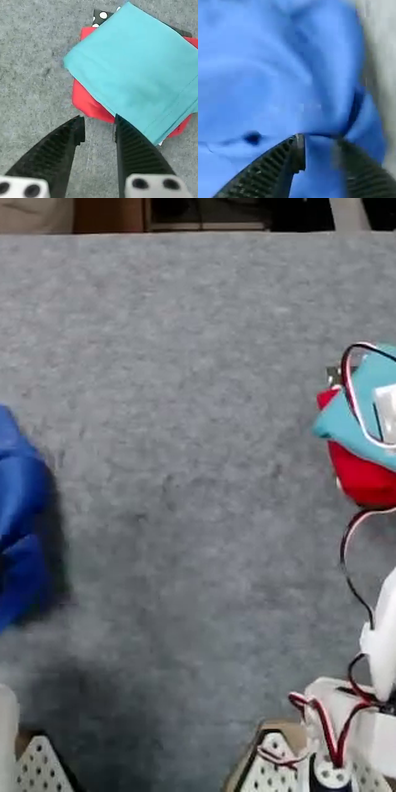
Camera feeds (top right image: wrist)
**Question:** Which of the two, the surface at (376, 196) or the surface at (373, 70), is further from the camera?
**Answer:** The surface at (373, 70), I'd say.

**Question:** checking depth order, the surface at (359, 1) or the surface at (355, 169) nearer the camera?
**Answer:** The closer one is the surface at (355, 169).

**Question:** How far is the surface at (392, 91) from where the picture was taken?
**Answer:** The camera is 8.4 inches from the surface at (392, 91).

**Question:** what's the real distance the surface at (350, 189) to the surface at (373, 70)
**Answer:** Roughly 6.0 inches.

**Question:** What's the depth of the surface at (350, 189) in this frame?
**Answer:** The surface at (350, 189) sits about 3.4 inches away.

**Question:** Distance between the surface at (281, 173) and the surface at (376, 196) please
**Answer:** My estimate is 1.5 inches.

**Question:** How far off is the surface at (281, 173) from whoever took this picture?
**Answer:** Its depth is about 3.9 inches.

**Question:** what's the real distance the surface at (392, 91) to the surface at (355, 169)
**Answer:** Estimated: 5.3 inches.

